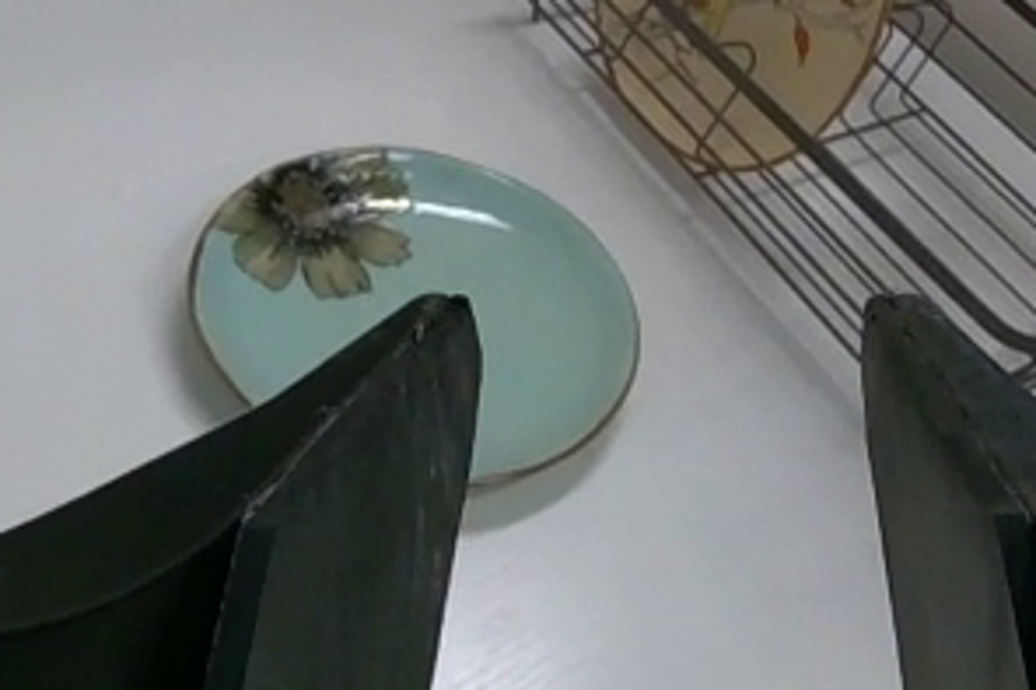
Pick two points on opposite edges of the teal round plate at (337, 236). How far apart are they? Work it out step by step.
Actual span ~ 19.7 cm
Edges: (208, 227), (633, 380)
Span in the image = sqrt((633 - 208)**2 + (380 - 227)**2) = 452 px
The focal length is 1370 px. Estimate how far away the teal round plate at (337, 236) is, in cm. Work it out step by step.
Distance from the camera = focal length * actual span / span in the image = 1370 * 19.7 / 452 = 59.7 cm
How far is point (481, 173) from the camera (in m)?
0.68
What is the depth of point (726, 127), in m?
0.73
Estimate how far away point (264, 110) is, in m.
0.69
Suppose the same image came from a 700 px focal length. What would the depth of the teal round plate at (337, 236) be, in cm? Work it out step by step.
Distance from the camera = focal length * actual span / span in the image = 700 * 19.7 / 452 = 30.5 cm
